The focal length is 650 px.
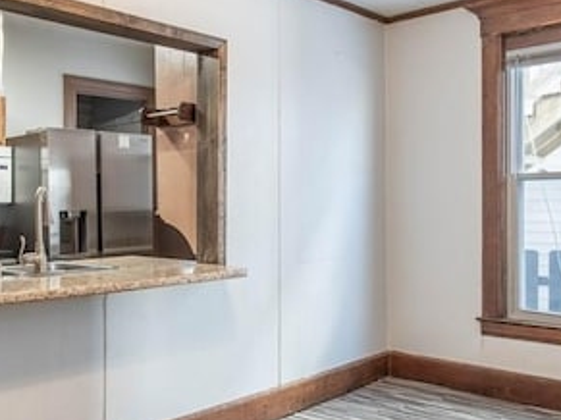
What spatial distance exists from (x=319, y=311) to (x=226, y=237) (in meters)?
0.95

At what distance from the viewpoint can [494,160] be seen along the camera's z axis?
4.23 metres

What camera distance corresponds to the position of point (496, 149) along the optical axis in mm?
4221

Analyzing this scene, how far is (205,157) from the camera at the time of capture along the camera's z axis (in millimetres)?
3361

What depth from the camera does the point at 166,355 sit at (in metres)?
3.08

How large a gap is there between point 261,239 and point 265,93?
32.3 inches

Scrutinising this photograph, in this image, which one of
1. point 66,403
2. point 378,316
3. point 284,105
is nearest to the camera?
point 66,403

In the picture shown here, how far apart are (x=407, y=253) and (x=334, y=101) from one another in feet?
3.94

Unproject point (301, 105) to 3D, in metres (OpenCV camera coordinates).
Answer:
(0.11, -0.63, 3.93)

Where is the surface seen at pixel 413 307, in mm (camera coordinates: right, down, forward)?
(893, 667, 4585)

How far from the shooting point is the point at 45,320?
8.44 feet

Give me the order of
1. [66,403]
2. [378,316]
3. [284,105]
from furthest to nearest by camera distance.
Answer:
[378,316] > [284,105] > [66,403]

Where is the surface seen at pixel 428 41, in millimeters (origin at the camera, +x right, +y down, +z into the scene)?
(973, -1127, 4492)

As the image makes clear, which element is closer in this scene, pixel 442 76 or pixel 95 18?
pixel 95 18

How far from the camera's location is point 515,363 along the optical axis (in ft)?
13.7

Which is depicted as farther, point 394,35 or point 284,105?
point 394,35

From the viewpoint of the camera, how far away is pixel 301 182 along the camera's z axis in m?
3.93

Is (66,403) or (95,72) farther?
(95,72)

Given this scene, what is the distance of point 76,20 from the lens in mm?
2713

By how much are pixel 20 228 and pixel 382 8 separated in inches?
112

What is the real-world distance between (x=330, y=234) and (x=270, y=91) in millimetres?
1006

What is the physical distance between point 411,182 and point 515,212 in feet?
2.27

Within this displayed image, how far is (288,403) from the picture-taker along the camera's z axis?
12.3ft
